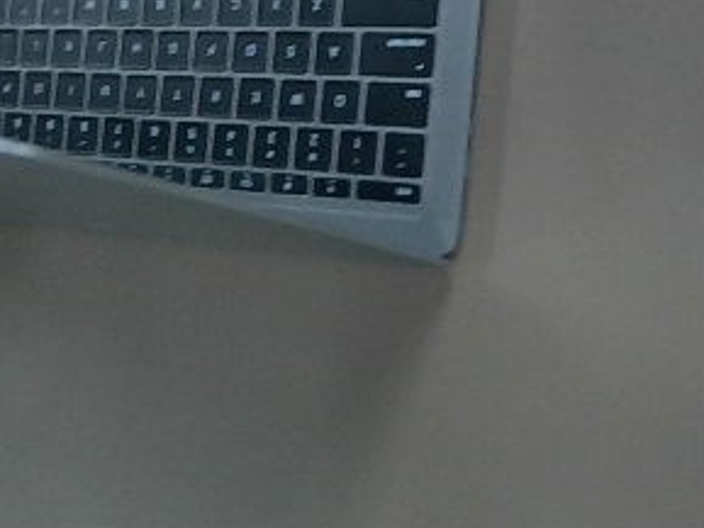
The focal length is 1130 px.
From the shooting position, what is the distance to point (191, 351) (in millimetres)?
458

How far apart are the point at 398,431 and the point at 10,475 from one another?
18.7 centimetres

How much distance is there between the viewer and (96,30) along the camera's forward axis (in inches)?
18.80

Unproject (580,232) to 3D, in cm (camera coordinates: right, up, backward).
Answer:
(7.8, 1.1, -37.9)

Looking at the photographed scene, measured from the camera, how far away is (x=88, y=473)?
0.481 meters

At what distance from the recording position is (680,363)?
36.2cm

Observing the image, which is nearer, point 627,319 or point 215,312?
point 627,319

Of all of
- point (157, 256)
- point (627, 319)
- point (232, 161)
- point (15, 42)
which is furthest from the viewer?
point (15, 42)

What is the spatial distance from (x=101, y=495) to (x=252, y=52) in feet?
0.625

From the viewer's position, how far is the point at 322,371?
428mm

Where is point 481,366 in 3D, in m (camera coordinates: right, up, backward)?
(0.045, -0.035, -0.396)

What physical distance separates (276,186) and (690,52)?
16.1cm

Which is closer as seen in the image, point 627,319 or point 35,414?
point 627,319

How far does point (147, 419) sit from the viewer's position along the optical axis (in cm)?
46.7

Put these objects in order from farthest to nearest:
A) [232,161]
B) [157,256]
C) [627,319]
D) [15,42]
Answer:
[15,42] → [157,256] → [232,161] → [627,319]

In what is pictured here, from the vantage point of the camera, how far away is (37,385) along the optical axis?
0.497 meters

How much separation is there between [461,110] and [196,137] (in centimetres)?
11.5

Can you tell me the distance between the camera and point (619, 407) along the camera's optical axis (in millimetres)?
371

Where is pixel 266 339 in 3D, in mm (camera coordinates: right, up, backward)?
(-32, -28, -440)

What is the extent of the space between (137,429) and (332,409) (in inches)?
3.60

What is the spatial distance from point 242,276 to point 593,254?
14.3cm

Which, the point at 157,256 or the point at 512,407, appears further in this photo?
the point at 157,256

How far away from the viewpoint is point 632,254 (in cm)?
37.0
